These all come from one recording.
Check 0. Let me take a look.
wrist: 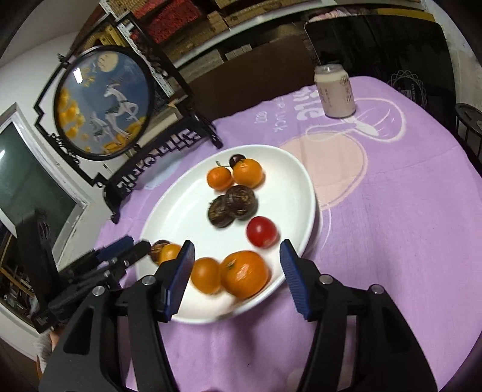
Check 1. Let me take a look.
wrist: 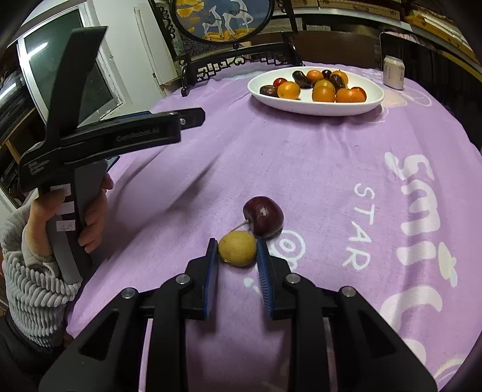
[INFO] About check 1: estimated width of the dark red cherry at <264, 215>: 2.5 centimetres
